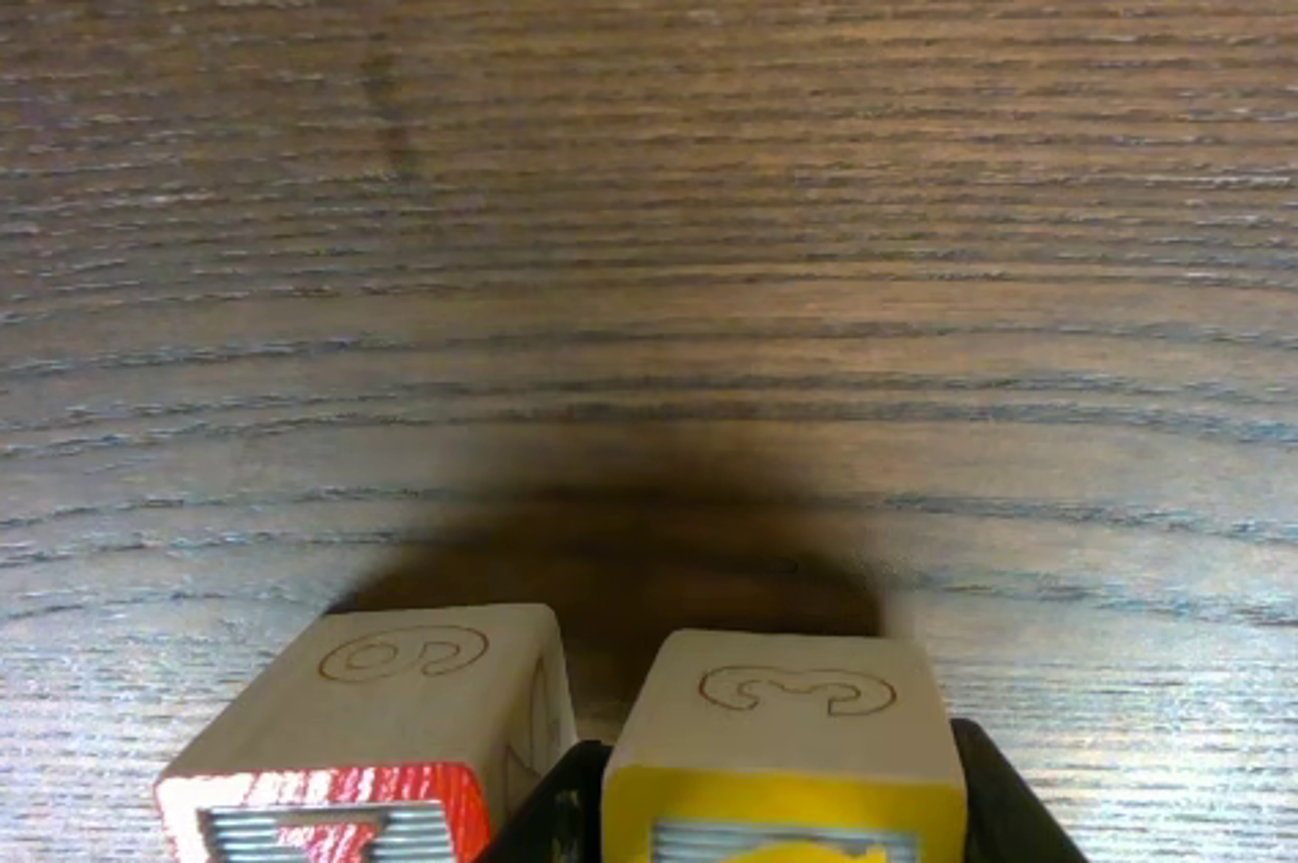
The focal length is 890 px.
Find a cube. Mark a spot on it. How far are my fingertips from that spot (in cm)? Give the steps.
Where the fingertips would meet: pixel (744, 787), depth ~ 9.5 cm
Cube: pixel (785, 809), depth ~ 7.3 cm
Ahead = object depth - fingertip depth = 7.3 - 9.5 = -2.2 cm
Right of the fingertips ~ 0.4 cm
Down from the fingertips ~ -0.6 cm
Straight-line distance = sqrt(ahead**2 + right**2 + down**2) = sqrt((-2.2)**2 + 0.4**2 + (-0.6)**2) = 2.3 cm
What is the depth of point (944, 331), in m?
0.09
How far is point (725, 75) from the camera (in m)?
0.09
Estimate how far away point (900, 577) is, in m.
0.10
